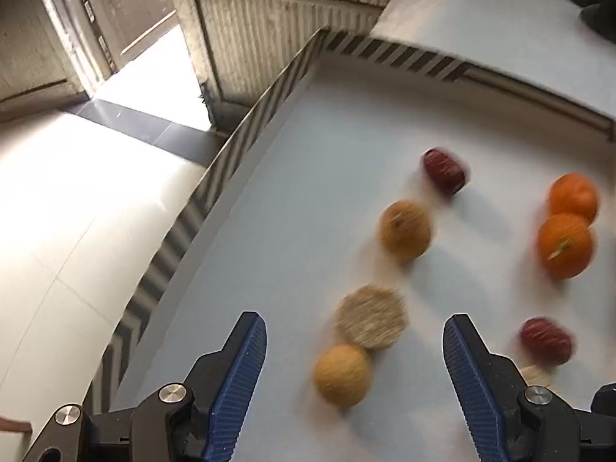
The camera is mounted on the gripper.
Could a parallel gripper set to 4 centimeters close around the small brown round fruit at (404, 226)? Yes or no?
yes
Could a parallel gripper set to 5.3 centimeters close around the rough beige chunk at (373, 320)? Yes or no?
yes
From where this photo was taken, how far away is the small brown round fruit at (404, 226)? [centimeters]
Estimated at 16 centimeters.
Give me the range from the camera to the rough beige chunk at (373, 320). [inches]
It's 6 inches away.
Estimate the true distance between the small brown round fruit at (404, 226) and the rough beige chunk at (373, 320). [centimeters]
About 4 centimeters.
